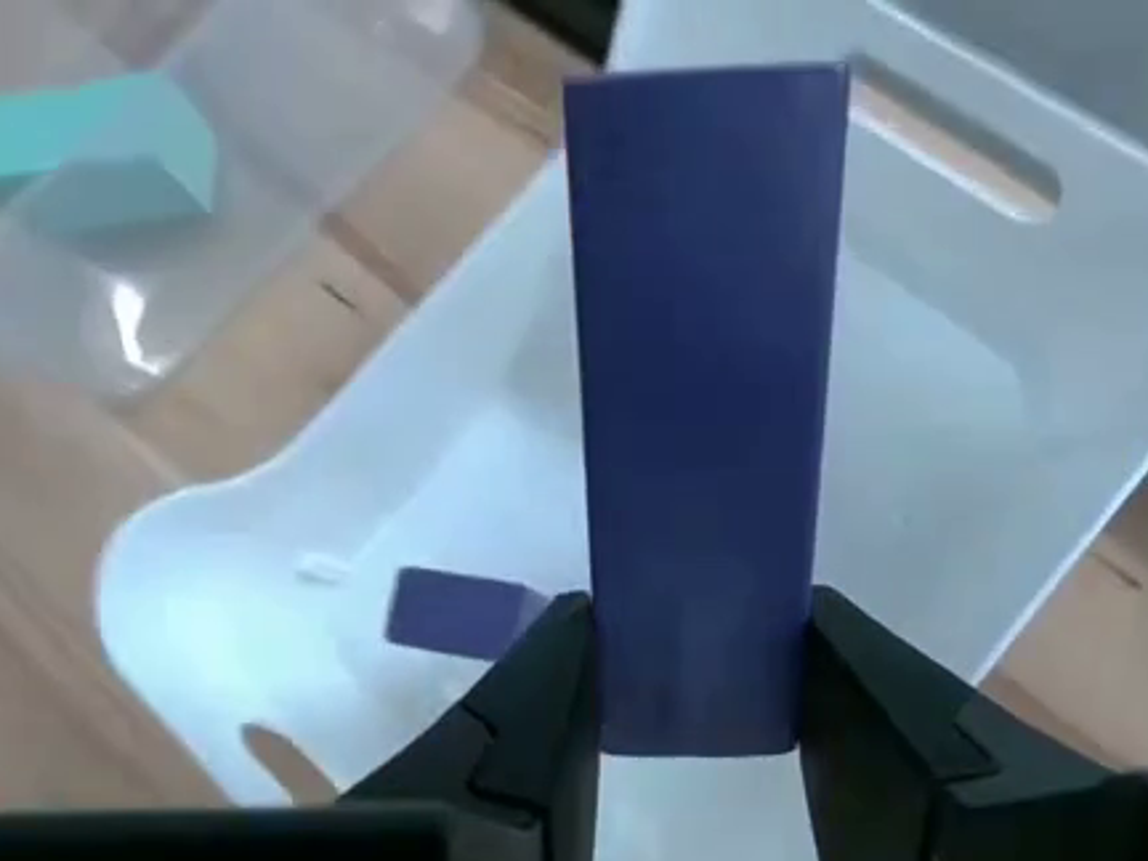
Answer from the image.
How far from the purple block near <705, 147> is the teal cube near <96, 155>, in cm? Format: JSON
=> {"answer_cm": 18.0}
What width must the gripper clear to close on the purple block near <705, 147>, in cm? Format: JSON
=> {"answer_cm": 2.3}
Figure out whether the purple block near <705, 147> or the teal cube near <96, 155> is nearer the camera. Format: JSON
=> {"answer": "purple block"}
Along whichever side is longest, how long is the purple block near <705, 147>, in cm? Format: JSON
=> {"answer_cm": 6.9}
